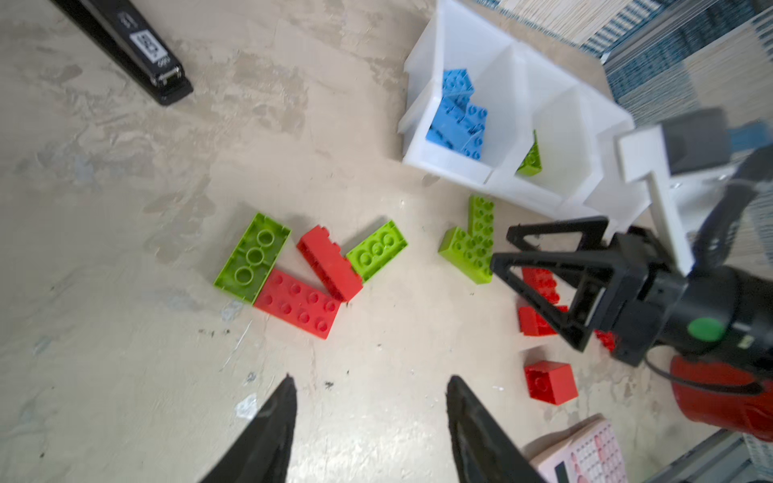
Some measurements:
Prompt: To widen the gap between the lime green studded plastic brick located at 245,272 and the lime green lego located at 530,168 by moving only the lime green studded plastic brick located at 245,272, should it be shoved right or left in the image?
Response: left

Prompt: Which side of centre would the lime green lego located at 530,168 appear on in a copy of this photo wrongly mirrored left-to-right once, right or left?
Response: left

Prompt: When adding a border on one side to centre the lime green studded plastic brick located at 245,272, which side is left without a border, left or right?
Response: right

